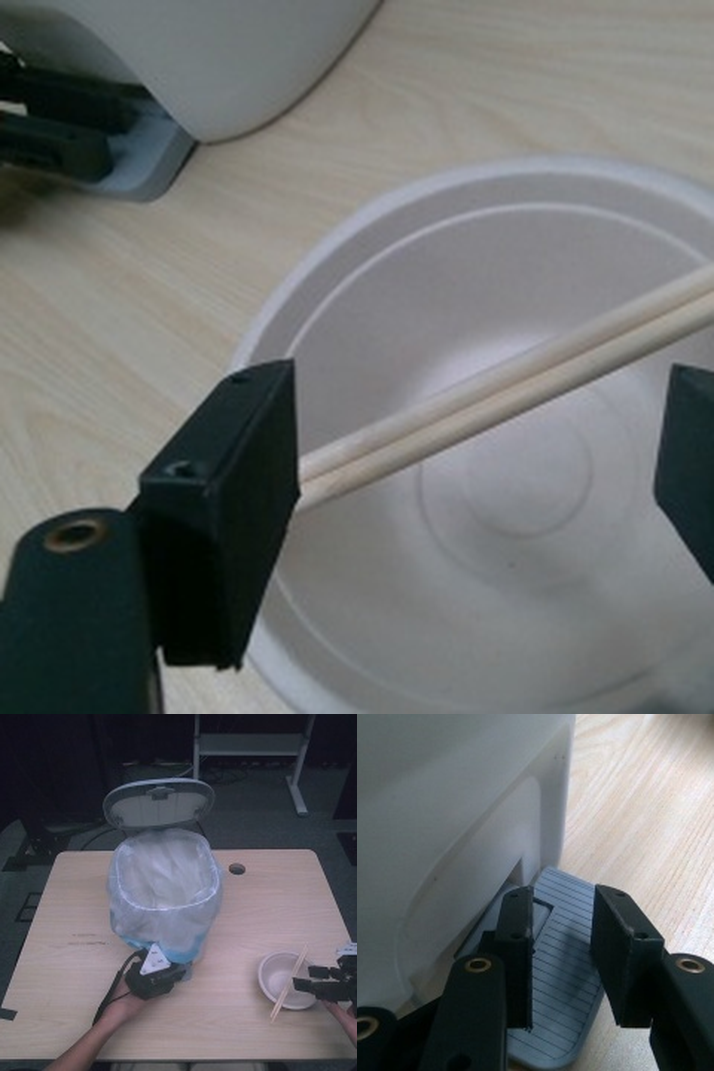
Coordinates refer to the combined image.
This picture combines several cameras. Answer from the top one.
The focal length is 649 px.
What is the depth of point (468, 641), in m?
0.150
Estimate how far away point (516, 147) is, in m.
0.224
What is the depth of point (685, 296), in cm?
12.1
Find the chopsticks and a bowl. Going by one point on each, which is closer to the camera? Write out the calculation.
Chopsticks: at (617, 337), depth ~ 12.3 cm
Bowl: at (501, 593), depth ~ 15.4 cm
Depths: 12.3 < 15.4
Closer: chopsticks
